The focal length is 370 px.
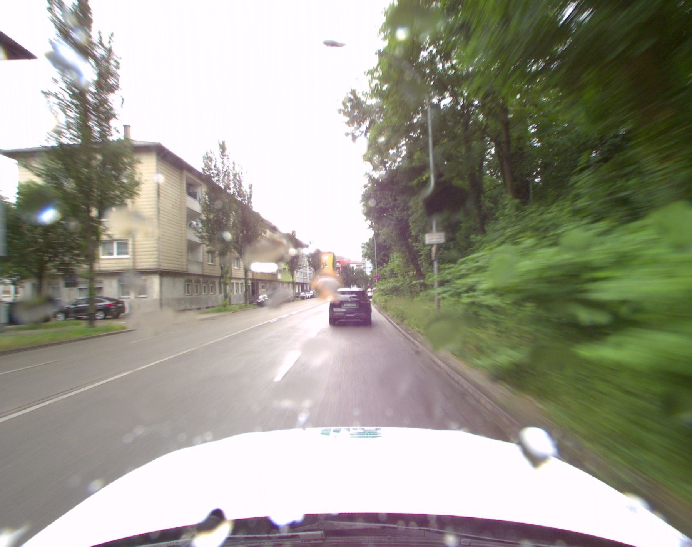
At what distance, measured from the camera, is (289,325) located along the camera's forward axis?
16.6m

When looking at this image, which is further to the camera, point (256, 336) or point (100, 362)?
point (256, 336)

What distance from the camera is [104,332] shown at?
52.2 ft

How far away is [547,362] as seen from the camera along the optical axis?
4524 mm

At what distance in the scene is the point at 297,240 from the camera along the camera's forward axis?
214ft

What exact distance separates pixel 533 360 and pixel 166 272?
30573mm

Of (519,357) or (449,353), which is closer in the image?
(519,357)

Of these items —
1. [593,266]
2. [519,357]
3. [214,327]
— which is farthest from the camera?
[214,327]

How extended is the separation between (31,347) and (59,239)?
27.9 feet

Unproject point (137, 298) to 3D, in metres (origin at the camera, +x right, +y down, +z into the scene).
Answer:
(-14.76, 1.74, 26.37)

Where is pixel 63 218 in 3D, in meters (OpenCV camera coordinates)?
(-14.36, -2.72, 19.04)

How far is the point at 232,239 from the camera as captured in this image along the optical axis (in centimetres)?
3195

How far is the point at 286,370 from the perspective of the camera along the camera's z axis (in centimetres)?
723

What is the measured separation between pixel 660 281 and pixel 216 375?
6.70 metres

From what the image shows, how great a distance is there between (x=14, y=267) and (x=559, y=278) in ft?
79.8

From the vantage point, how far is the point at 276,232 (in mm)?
67513

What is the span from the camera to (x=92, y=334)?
1524cm

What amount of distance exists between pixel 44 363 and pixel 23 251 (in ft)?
39.1

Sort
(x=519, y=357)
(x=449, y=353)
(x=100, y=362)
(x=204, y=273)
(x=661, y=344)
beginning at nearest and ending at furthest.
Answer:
1. (x=661, y=344)
2. (x=519, y=357)
3. (x=449, y=353)
4. (x=100, y=362)
5. (x=204, y=273)

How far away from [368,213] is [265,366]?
20.1 meters

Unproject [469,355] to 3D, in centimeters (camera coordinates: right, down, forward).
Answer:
(227, 151, 685)

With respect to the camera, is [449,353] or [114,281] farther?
[114,281]

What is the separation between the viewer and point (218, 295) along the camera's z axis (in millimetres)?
40864
